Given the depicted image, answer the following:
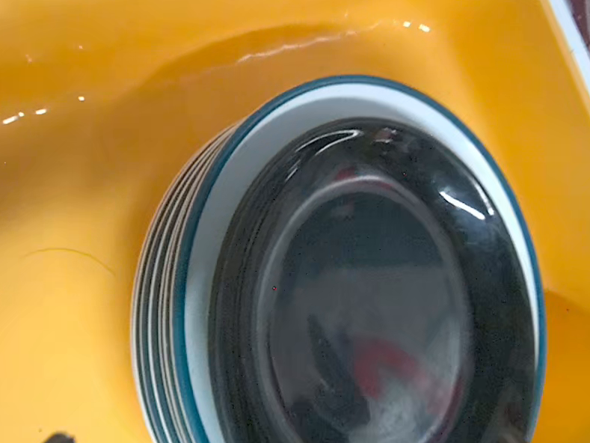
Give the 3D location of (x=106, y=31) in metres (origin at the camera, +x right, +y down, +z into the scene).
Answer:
(-0.072, -0.068, 0.184)

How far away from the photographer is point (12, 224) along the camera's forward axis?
0.194 m

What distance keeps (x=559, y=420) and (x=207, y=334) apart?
188 mm

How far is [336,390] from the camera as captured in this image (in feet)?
0.629

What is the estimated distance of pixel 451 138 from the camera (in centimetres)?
23.3

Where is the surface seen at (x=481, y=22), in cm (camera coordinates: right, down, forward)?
(10.6, -10.7, 28.4)

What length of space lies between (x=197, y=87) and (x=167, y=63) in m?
0.018

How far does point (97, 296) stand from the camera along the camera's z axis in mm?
206

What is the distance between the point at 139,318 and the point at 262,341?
0.046 meters

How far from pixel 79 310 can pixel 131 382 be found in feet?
0.113

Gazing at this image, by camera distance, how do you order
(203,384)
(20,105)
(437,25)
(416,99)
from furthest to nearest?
(437,25) → (416,99) → (20,105) → (203,384)

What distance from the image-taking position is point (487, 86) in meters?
0.298

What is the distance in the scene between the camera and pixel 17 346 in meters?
0.191

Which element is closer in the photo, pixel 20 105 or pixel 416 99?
pixel 20 105

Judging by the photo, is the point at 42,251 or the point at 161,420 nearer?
the point at 161,420

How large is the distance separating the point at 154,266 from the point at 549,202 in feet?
0.749

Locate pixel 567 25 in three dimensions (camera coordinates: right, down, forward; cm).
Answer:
(21.5, -14.7, 39.4)

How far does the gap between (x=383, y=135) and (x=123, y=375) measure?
0.139 metres

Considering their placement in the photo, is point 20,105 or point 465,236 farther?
point 465,236

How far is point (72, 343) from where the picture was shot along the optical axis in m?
0.200

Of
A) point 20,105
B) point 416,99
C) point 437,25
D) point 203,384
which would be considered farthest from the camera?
point 437,25

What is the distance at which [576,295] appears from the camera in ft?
0.982

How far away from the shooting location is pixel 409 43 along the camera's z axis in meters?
0.297
